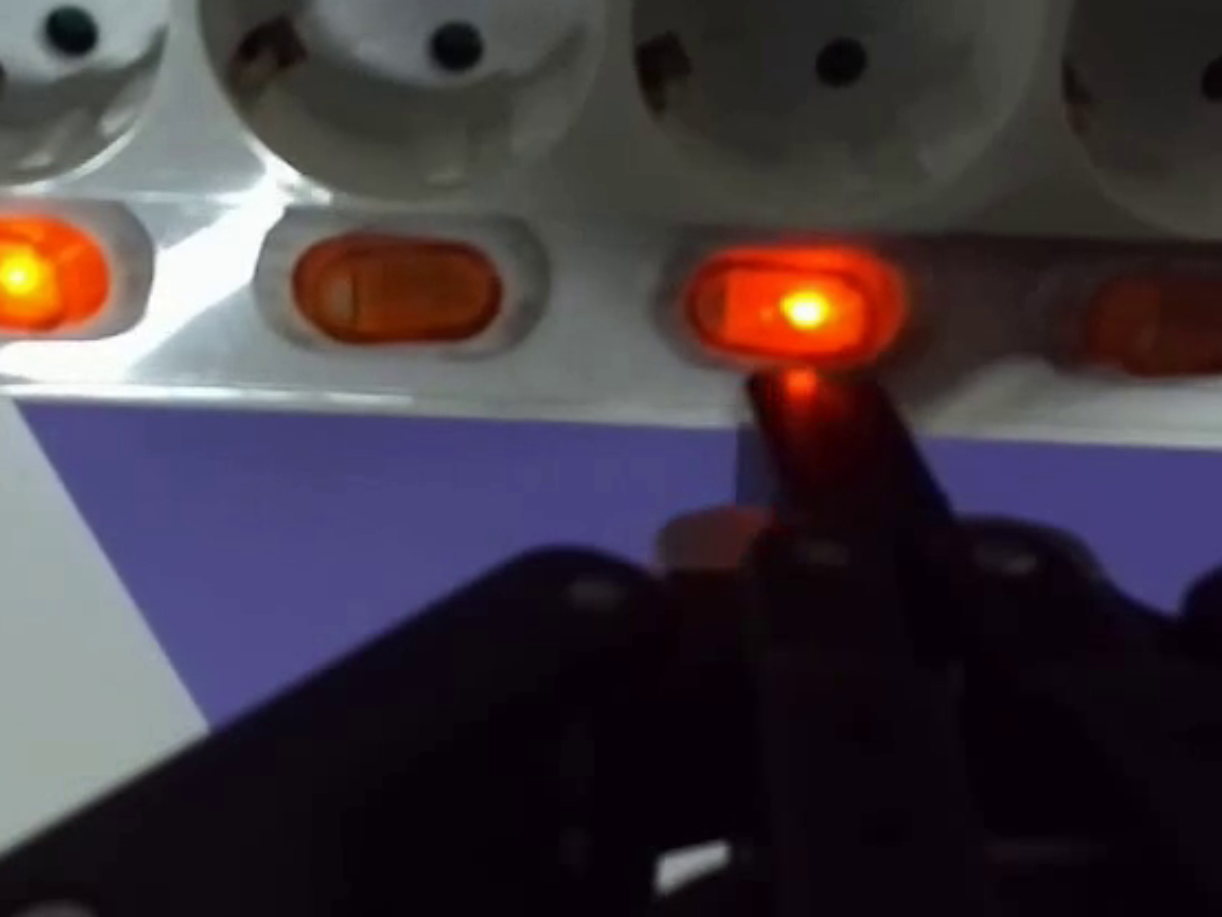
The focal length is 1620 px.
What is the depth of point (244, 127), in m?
0.163
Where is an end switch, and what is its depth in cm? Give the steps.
Pixel: (5, 272)
Edge pixels: (3, 213), (3, 334)
Span in pixels = 334 − 213 = 121 px
Real span ≈ 1.3 cm
Distance = focal length × real span ÷ span in pixels = 1620 × 1.3 ÷ 121 = 17.4 cm
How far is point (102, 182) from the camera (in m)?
0.166
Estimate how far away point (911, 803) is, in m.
0.091
